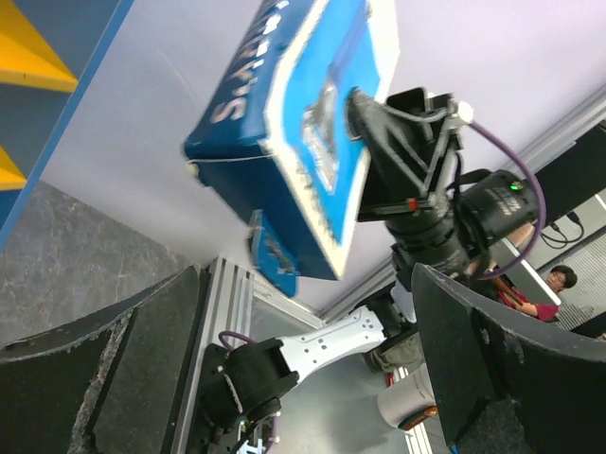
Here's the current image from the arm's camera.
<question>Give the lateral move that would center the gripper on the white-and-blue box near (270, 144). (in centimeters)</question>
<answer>1.0 cm to the left</answer>
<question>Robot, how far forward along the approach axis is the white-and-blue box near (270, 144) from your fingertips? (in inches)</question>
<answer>0.5 in</answer>
